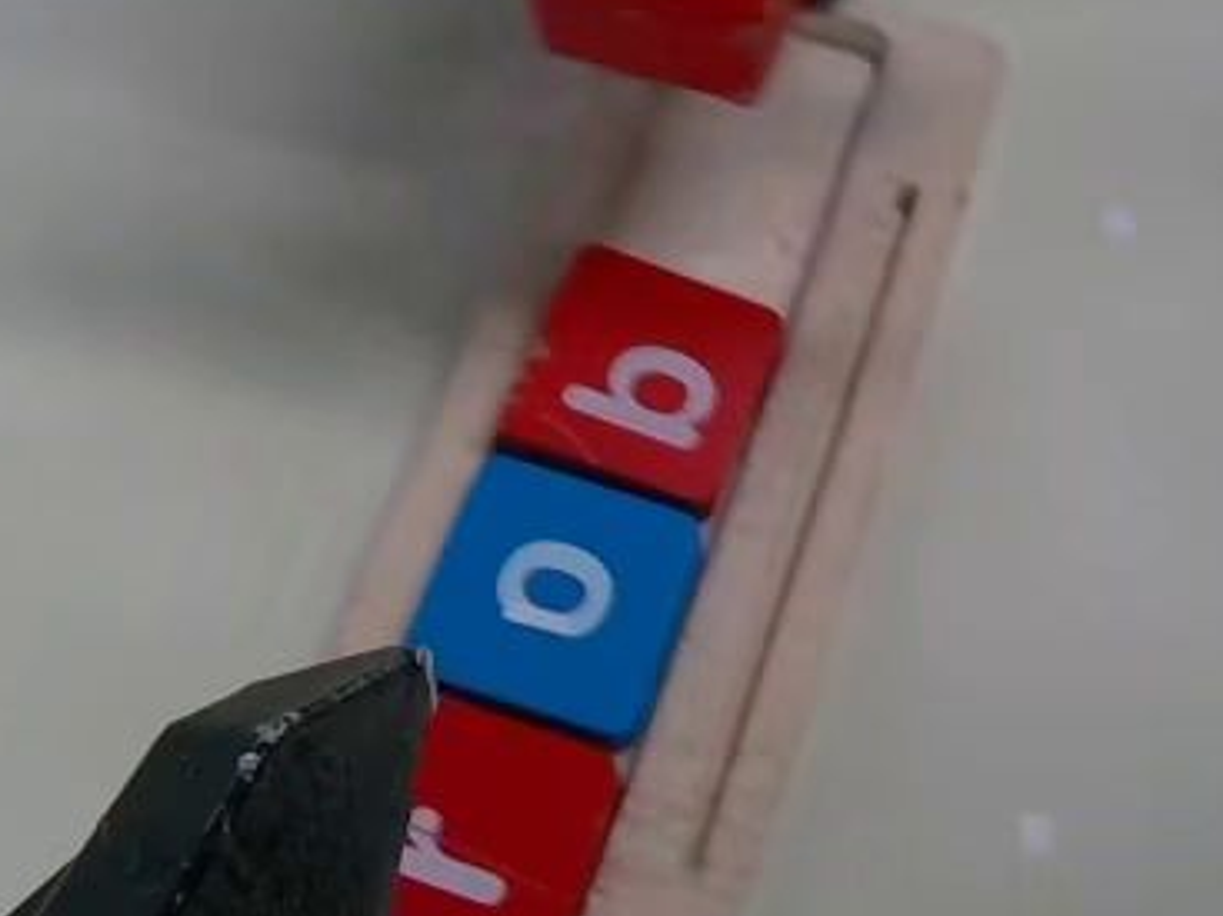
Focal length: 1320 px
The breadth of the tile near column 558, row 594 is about thirty-one millimetres.
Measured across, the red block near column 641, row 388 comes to thirty millimetres.
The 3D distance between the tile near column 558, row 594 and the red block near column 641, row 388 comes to thirty-one millimetres.
